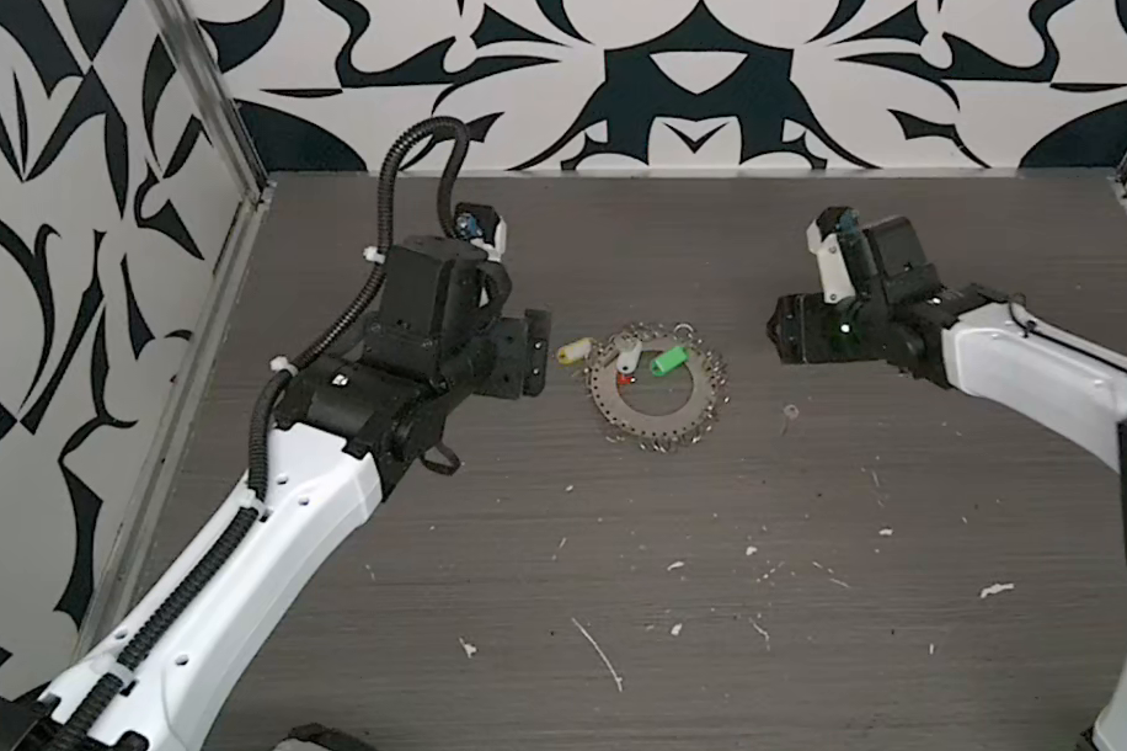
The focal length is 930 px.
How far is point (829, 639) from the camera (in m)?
0.860
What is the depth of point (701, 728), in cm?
81.3
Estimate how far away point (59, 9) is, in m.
0.883
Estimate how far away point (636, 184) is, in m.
1.244
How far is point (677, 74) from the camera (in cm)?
115.5
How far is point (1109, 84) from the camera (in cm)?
116.9
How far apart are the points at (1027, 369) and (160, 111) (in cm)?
95.9
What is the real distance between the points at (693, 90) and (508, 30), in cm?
24.1
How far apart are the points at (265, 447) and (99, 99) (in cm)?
63.4
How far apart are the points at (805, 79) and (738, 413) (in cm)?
43.5
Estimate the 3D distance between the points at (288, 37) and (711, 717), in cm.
87.3
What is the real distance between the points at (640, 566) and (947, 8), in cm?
71.7
